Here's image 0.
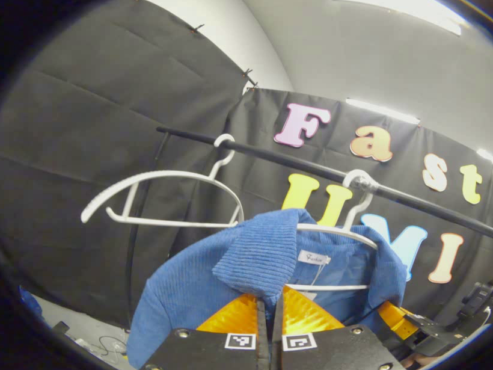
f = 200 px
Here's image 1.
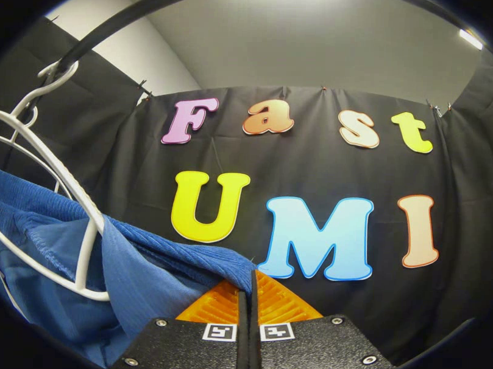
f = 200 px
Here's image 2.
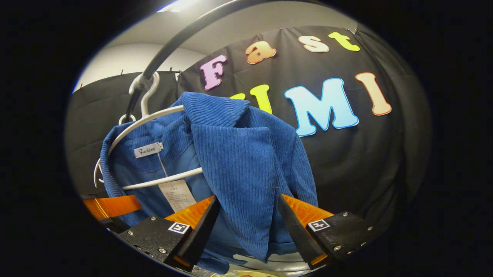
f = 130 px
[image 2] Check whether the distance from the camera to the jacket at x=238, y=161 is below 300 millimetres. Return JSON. {"answer": true}
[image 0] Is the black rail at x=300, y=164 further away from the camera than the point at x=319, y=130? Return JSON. {"answer": false}
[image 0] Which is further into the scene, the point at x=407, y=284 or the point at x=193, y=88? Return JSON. {"answer": "point at x=193, y=88"}
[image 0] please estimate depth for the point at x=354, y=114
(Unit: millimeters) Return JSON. {"answer_mm": 960}
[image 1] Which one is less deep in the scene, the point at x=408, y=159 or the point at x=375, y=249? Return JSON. {"answer": "point at x=375, y=249"}
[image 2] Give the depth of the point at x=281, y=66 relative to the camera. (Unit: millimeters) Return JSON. {"answer_mm": 625}
